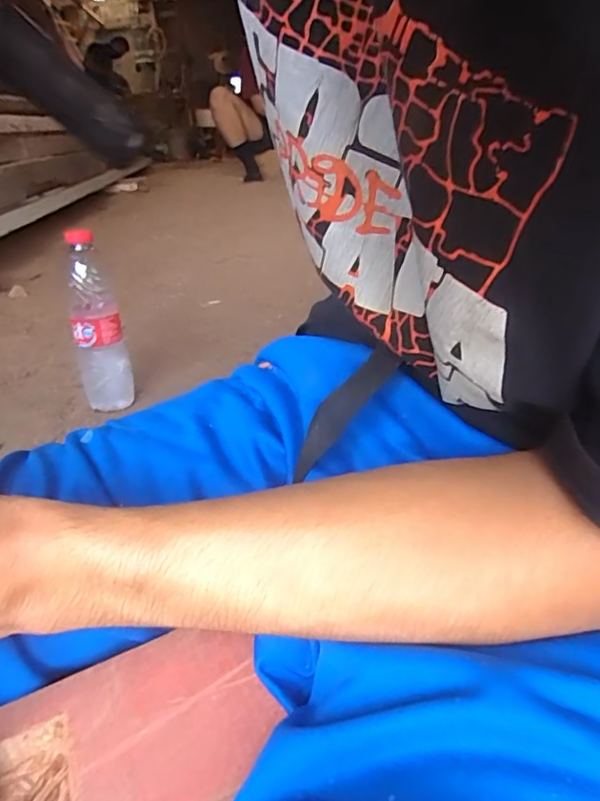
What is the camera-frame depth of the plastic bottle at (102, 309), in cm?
70.7
